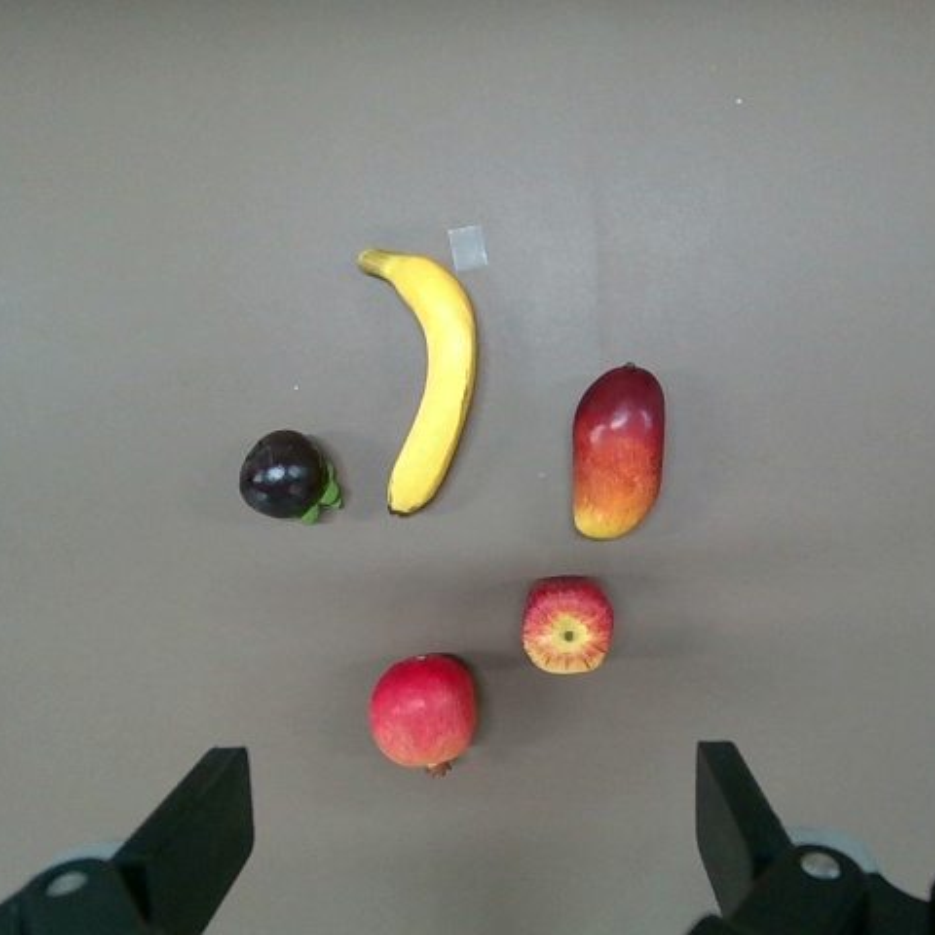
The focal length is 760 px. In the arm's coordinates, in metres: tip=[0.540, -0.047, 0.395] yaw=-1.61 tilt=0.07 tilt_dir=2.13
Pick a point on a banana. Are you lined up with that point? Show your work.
Banana: pixel (435, 297)
Where the gripper would land: (542, 491)
Gap right in the image: about -0.069 m
Gap up in the image: about 0.140 m
Image right, in the arm's axes = (cos(yaw), sin(yaw)) = (cos(-1.61), sin(-1.61)) = (-0.039, -0.999)
Image up, in the arm's axes = (-sin(yaw), cos(yaw)) = (0.999, -0.039)
Move = gap right * image right + gap up * image up = -0.069 * (-0.039, -0.999) + 0.140 * (0.999, -0.039) = (0.143, 0.063) m
Target = tip + move = (0.540, -0.047) + (0.143, 0.063) = (0.683, 0.016) m
Distance to move = sqrt(0.143^2 + 0.063^2) = 0.156 m
Lined up (within 0.02 m)? 0.156 >= 0.02, so no
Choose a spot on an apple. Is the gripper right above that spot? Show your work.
Apple: pixel (569, 618)
Where the gripper would land: (542, 491)
Gap right in the image: about 0.019 m
Gap up in the image: about -0.078 m
Image right, in the arm's axes = (cos(yaw), sin(yaw)) = (cos(-1.61), sin(-1.61)) = (-0.039, -0.999)
Image up, in the arm's axes = (-sin(yaw), cos(yaw)) = (0.999, -0.039)
Move = gap right * image right + gap up * image up = 0.019 * (-0.039, -0.999) + (-0.078) * (0.999, -0.039) = (-0.079, -0.016) m
Target = tip + move = (0.540, -0.047) + (-0.079, -0.016) = (0.461, -0.063) m
Distance to move = sqrt((-0.079)^2 + (-0.016)^2) = 0.081 m
Lined up (within 0.02 m)? 0.081 >= 0.02, so no
